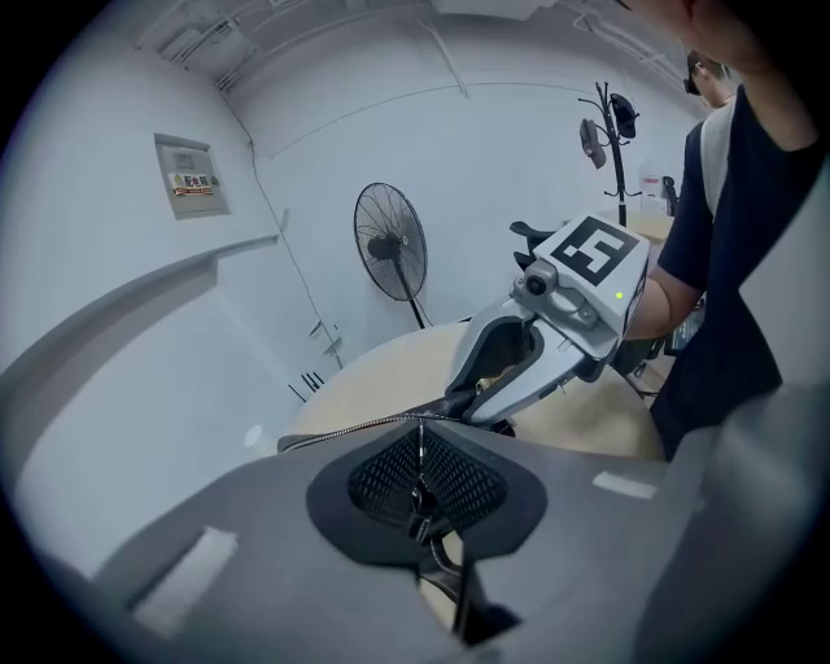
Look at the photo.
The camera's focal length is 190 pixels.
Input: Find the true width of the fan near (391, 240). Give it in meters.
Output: ~0.41m
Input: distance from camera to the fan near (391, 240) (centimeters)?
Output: ~117cm
